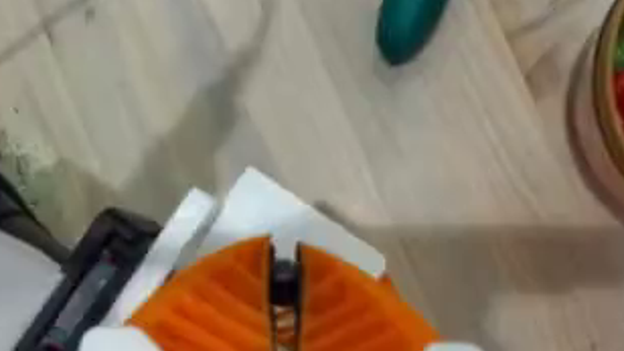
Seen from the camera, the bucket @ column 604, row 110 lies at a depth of 30.8 centimeters.
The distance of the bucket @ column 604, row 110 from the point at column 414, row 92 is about 11.6 centimeters.
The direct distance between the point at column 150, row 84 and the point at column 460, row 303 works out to 20.8 centimeters.
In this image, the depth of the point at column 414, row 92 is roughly 40.3 centimeters.
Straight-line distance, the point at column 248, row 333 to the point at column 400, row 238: 26.8 centimeters.
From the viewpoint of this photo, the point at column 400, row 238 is 39.8 centimeters away.
